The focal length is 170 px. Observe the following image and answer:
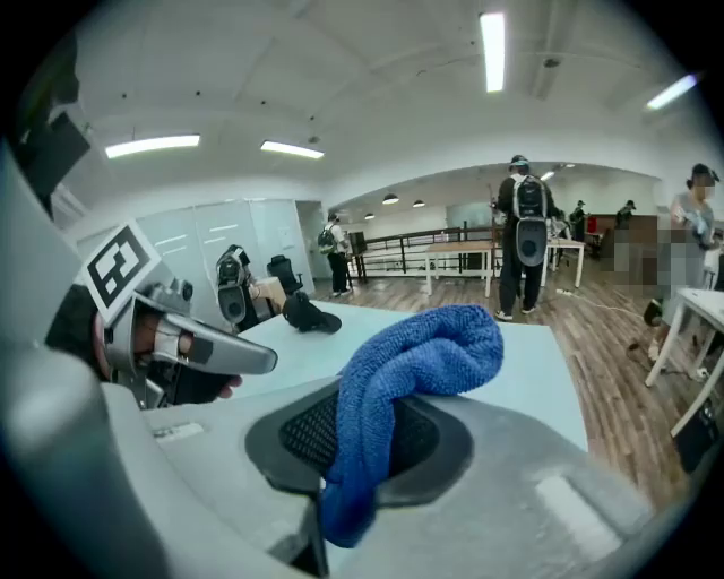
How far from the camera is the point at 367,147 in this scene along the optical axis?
3232 mm

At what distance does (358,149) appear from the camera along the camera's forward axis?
335.8 centimetres

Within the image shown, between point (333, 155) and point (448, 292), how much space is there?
4374 millimetres

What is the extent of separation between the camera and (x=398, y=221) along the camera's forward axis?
6154 mm

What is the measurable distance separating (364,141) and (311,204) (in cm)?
216.9

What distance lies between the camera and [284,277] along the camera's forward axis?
3.405 m

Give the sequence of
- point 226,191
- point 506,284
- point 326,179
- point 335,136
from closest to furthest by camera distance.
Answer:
point 506,284 → point 226,191 → point 335,136 → point 326,179

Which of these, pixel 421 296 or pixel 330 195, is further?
pixel 330 195

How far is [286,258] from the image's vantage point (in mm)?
3429

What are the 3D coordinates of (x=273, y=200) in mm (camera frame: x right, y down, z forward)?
(-2007, -2030, 3304)

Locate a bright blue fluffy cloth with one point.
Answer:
[419, 372]

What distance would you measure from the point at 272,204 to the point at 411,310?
362.4cm

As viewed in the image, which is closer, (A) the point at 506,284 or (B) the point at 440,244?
(A) the point at 506,284

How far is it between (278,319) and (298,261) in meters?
3.361

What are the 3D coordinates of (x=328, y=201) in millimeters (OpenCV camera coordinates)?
(-961, -2523, 4437)

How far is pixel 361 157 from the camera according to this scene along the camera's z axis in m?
3.425

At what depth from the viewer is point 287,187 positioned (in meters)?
3.539

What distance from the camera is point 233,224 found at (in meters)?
2.711
